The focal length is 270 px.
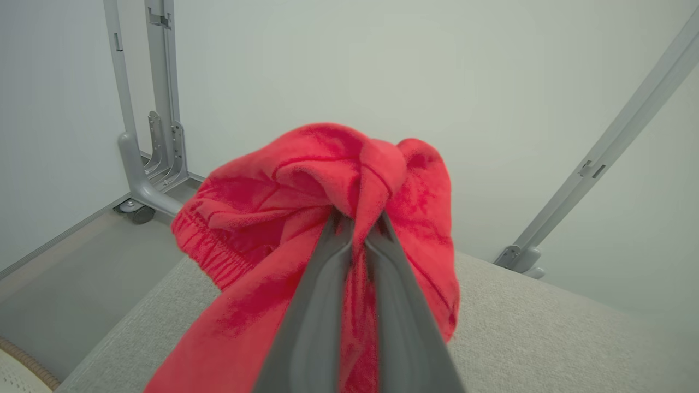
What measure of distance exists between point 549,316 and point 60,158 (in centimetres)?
88.4

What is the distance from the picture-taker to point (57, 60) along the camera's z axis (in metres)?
0.431

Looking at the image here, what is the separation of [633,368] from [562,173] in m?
0.376

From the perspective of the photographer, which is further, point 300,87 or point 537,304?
point 300,87

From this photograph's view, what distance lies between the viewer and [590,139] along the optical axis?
519 millimetres

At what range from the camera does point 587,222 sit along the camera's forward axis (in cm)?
60.8

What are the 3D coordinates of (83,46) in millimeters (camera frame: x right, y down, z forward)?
(-490, -263, 466)

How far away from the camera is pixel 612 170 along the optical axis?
21.39 inches

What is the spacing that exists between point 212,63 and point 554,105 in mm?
772

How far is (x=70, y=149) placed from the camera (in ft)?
1.665

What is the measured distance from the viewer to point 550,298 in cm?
39.7

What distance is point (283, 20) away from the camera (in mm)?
569

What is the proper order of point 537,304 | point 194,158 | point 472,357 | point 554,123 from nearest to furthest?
point 472,357
point 537,304
point 554,123
point 194,158

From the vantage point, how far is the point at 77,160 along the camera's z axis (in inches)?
20.88

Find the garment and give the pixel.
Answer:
(306, 180)

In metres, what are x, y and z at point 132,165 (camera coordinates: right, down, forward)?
(-0.548, -0.058, 0.662)

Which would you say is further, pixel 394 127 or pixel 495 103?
pixel 394 127

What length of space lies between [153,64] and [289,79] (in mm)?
364
